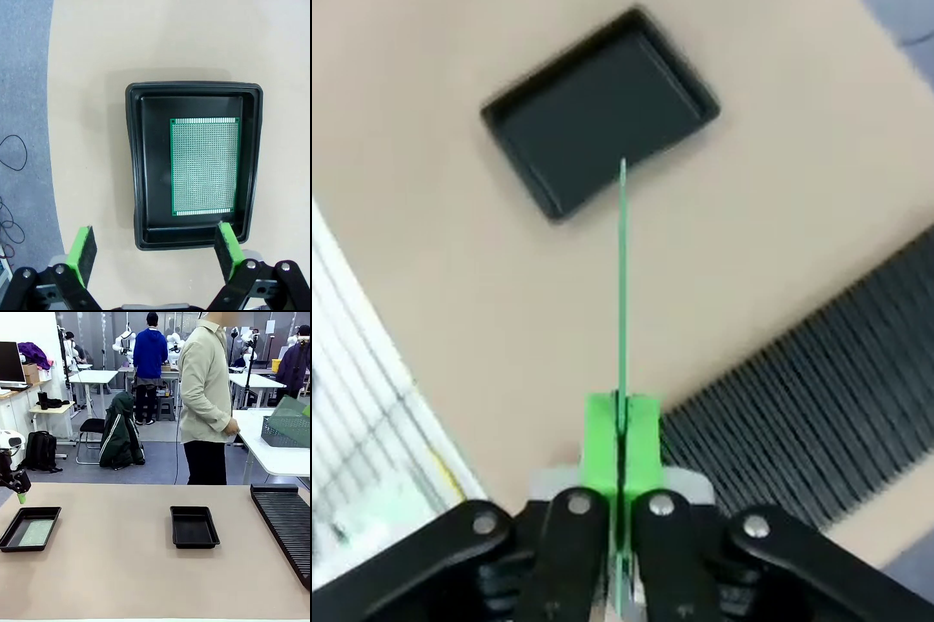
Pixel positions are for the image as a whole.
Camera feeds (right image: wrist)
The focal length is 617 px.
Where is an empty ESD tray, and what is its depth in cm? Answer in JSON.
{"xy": [598, 112], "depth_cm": 59.2}
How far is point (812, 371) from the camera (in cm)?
53.3
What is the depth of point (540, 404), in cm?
57.6
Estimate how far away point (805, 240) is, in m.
0.565
